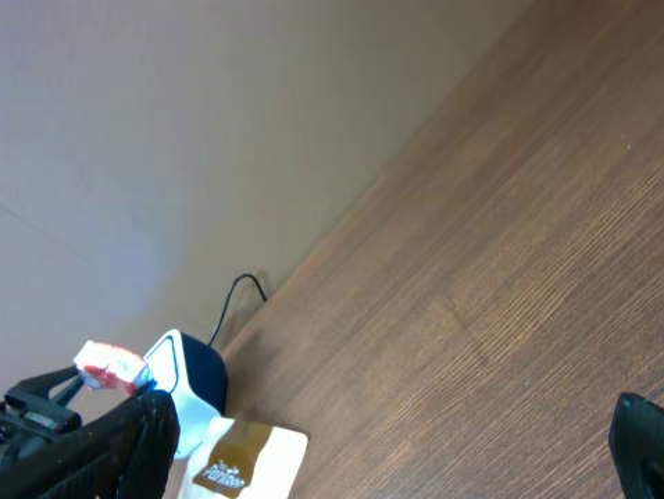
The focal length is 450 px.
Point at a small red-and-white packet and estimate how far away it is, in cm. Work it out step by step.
Pixel: (113, 367)
Edge pixels: (73, 361), (151, 375)
Apparent size = √((151 − 73)² + (375 − 361)²) = 79 px
Physical size ≈ 7.6 cm
Depth = focal length × physical size ÷ apparent size = 450 × 7.6 ÷ 79 = 43.3 cm
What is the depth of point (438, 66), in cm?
59.4
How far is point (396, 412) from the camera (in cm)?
32.0
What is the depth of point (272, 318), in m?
0.583
